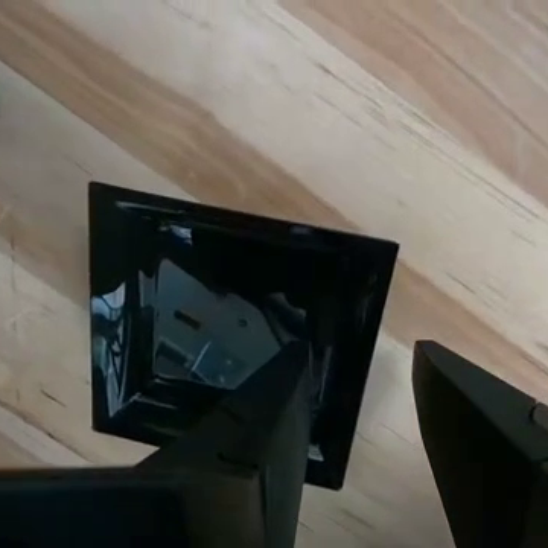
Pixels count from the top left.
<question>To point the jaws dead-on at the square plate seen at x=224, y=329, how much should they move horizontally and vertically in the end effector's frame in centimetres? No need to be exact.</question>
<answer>Left: 3 centimeters; up: 0 centimeters.</answer>
